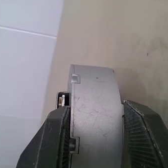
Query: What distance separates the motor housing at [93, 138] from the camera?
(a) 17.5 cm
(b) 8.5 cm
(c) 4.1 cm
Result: (b) 8.5 cm
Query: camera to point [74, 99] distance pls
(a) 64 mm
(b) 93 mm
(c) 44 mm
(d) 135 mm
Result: (b) 93 mm
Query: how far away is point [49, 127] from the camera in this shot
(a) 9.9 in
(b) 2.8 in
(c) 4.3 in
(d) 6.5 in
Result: (b) 2.8 in
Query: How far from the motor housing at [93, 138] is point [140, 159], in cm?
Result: 2.2 cm
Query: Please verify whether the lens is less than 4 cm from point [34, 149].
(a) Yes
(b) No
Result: (b) No
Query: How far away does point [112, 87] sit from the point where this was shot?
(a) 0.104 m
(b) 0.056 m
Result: (a) 0.104 m
